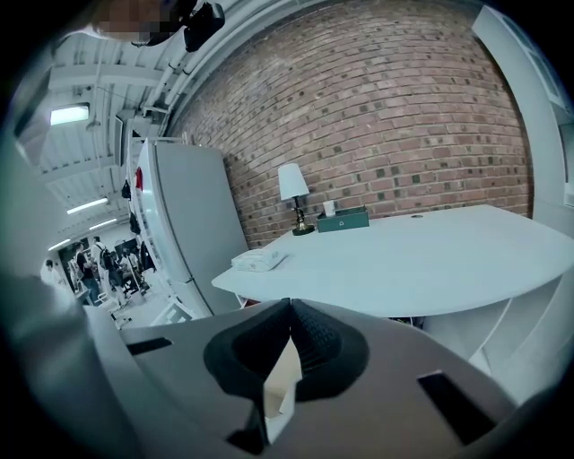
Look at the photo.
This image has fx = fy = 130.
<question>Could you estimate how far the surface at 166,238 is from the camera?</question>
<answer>Around 59.0 cm</answer>
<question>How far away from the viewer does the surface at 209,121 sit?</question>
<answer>Around 101.6 cm</answer>
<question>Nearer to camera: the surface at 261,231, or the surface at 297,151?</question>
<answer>The surface at 297,151</answer>
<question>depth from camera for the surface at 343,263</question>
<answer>Around 35.9 cm</answer>
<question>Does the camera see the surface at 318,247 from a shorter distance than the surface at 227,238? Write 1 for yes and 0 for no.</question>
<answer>1</answer>
